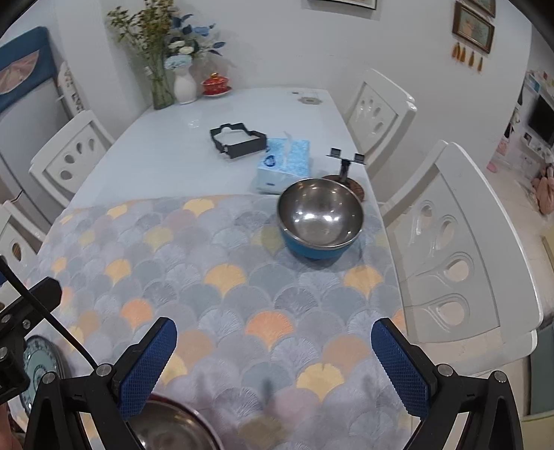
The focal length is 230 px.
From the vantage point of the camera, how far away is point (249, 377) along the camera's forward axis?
0.222m

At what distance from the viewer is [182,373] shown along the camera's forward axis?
0.221 m

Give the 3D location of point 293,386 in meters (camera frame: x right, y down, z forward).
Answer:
(0.021, 0.181, 0.214)

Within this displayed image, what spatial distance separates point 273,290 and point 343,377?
143mm

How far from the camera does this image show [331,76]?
0.801 meters

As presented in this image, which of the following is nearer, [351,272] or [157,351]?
[157,351]

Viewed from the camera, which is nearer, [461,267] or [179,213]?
[461,267]

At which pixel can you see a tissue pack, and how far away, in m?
[284, 164], 0.393 m

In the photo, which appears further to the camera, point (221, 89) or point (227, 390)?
point (221, 89)

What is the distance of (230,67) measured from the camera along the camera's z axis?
78.0 centimetres

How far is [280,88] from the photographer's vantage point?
84.7 cm

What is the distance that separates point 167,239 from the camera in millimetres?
349

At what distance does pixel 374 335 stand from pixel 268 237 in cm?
25.7

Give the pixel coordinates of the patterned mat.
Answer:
(209,273)

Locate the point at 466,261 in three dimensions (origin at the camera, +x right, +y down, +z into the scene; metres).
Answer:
(0.273, 0.041, 0.247)

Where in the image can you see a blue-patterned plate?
(38, 363)

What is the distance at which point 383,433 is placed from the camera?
0.164m

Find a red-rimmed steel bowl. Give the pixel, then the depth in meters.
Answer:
(179, 438), 0.147 meters

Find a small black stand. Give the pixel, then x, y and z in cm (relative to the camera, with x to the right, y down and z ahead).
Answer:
(346, 164), at (12.7, -11.4, 40.4)

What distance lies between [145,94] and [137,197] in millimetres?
692

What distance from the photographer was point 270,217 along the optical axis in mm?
370

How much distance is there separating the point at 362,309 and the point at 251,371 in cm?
16.0
